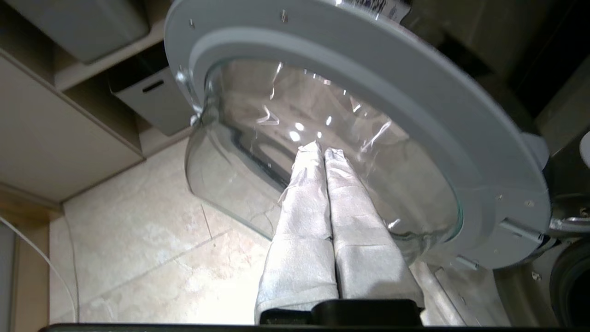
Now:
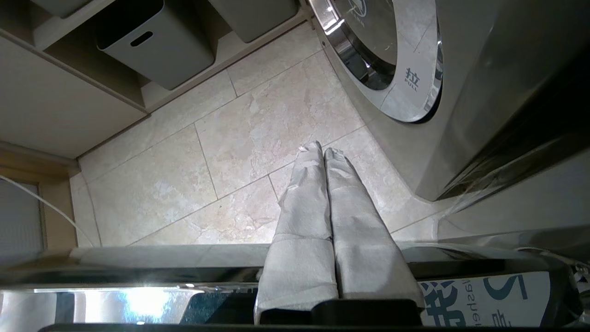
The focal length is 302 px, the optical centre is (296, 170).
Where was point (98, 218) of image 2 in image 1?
[78, 263]
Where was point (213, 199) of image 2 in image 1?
[207, 239]
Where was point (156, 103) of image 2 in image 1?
[154, 148]
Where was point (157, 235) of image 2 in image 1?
[144, 278]
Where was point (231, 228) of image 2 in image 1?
[225, 267]
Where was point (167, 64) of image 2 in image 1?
[171, 111]
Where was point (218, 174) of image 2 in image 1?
[212, 214]
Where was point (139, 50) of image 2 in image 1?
[148, 96]
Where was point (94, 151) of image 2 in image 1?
[82, 195]
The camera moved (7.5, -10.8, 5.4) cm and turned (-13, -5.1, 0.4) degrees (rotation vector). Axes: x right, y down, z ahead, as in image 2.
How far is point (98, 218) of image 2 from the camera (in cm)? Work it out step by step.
Same point in image 1: (78, 263)
Lens distortion: small
Without the rotation = (78, 263) rotated by (13, 5.1, -0.4) degrees = (125, 190)
Shift in y = 190 - 218 = -28 px
Pixels from centre = 190 - 170 = 20 px
Depth = (focal length * move down - pixels from centre * move ahead) / shift = (302 * (-10.8) - 20 * 5.4) / (-28) = (-3261.6 - 108) / (-28) = -3369.6 / (-28) = 120.3 cm
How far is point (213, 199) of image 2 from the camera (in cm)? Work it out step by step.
Same point in image 1: (207, 239)
Lens distortion: small
Without the rotation = (207, 239) rotated by (13, 5.1, -0.4) degrees = (238, 169)
Shift in y = 169 - 199 = -30 px
Pixels from centre = 169 - 170 = -1 px
Depth = (focal length * move down - pixels from centre * move ahead) / shift = (302 * (-10.8) - (-1) * 5.4) / (-30) = (-3261.6 - (-5.4)) / (-30) = -3256.2 / (-30) = 108.5 cm
